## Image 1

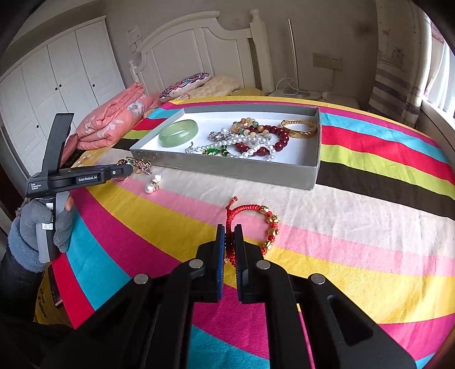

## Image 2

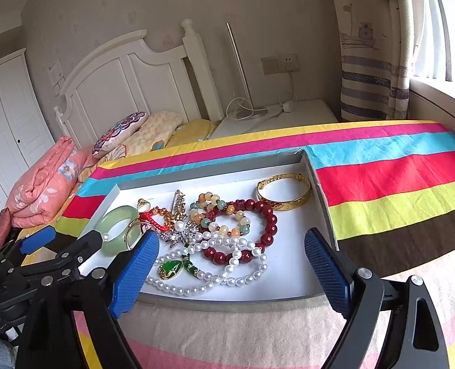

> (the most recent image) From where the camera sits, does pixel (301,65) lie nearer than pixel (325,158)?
No.
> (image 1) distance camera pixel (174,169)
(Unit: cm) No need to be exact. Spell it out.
Twenty-five centimetres.
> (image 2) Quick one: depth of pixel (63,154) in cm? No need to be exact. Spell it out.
Ninety-one centimetres.
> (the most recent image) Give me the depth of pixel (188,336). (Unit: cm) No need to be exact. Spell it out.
Twelve centimetres.
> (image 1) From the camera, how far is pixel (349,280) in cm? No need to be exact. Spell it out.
Ten centimetres.
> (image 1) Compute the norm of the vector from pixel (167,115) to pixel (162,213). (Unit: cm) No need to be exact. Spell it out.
Thirty-eight centimetres.
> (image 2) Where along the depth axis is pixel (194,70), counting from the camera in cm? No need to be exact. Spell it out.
Eighty-nine centimetres.
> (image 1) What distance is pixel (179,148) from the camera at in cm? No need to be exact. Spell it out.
Twenty-nine centimetres.
